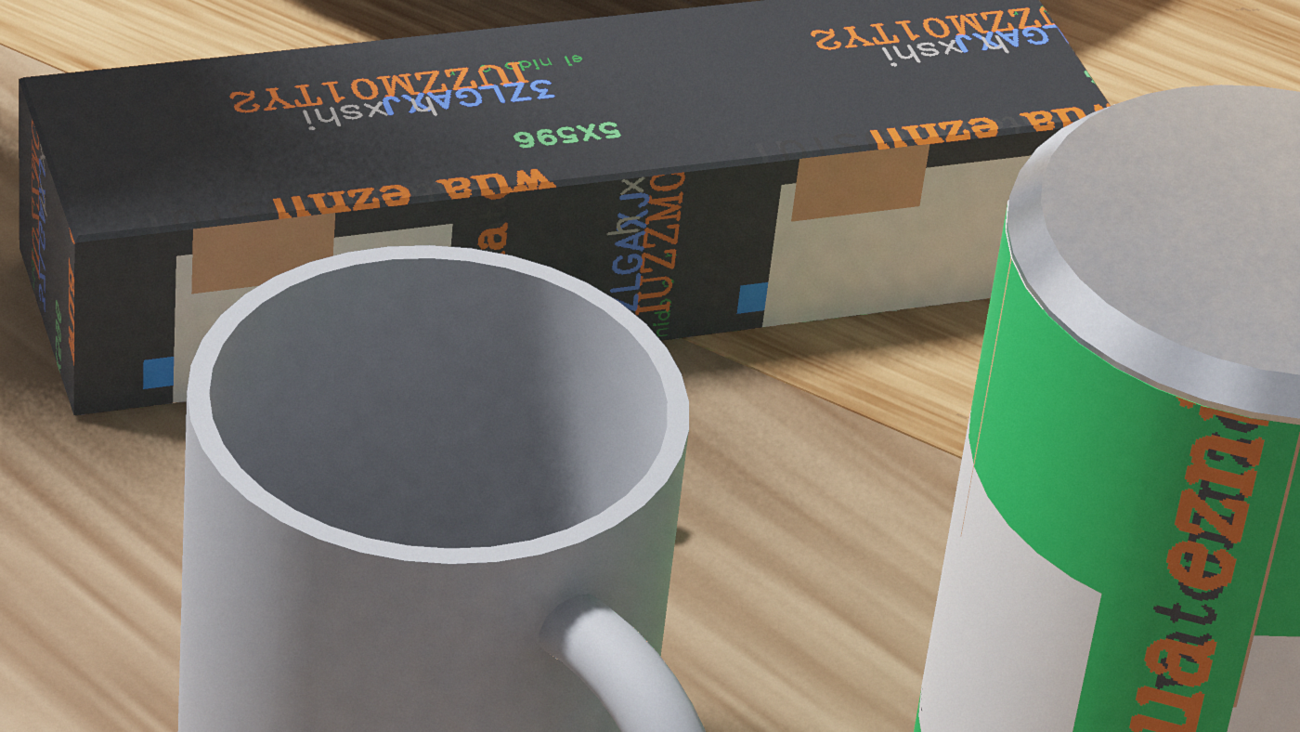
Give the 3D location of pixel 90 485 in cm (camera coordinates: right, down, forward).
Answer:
(-9.0, 1.9, 66.7)

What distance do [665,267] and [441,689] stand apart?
0.15 m

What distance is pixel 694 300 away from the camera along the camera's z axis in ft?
2.31

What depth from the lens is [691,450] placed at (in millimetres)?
688

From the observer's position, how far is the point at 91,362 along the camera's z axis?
0.67 m

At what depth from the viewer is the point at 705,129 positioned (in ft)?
2.28

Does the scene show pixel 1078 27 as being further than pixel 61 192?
Yes

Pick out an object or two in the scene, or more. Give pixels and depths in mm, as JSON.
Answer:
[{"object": "box", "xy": [547, 166], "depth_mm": 683}]

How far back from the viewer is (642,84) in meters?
0.70

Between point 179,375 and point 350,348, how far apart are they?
85 millimetres

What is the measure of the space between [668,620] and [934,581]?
0.04m

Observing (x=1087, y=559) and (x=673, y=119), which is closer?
(x=1087, y=559)

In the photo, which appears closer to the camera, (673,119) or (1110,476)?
(1110,476)

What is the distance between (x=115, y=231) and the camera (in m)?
0.66

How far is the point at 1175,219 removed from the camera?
562mm

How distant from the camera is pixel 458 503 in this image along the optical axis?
2.046ft

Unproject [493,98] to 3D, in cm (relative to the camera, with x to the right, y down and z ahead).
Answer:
(-2.6, -4.5, 69.7)

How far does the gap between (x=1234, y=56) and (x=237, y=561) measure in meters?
0.30
